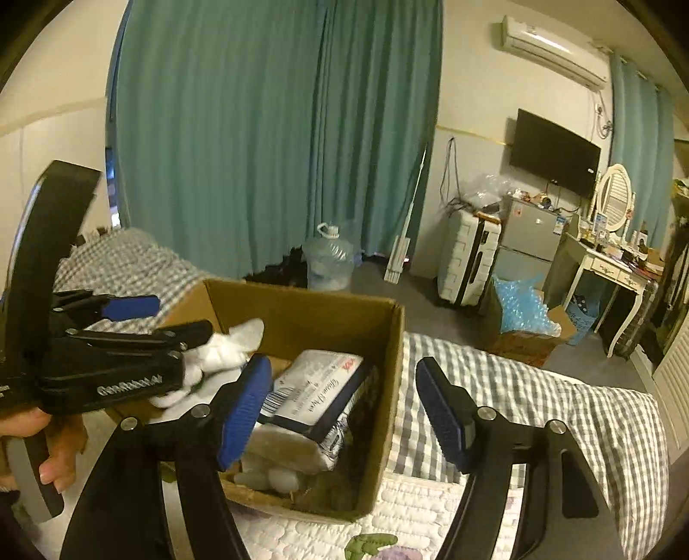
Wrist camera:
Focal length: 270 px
Checking: how far is the suitcase seen at 470,259 from my camera right now (m)?
Answer:
Maybe 1.46 m.
How far are pixel 232,211 and the suitcase seen at 470,259 from each other (m)?
Answer:
~1.39 m
What's the distance from my viewpoint to pixel 330,154 (m)?
Answer:
1.88 m or so.
For this image, is the camera closer to pixel 281,247 or not, when compared with pixel 202,294? Yes or no?
Answer:
No
If I'm looking through this camera, how far away is pixel 232,211 (m)?
Answer:
Maybe 1.33 m.
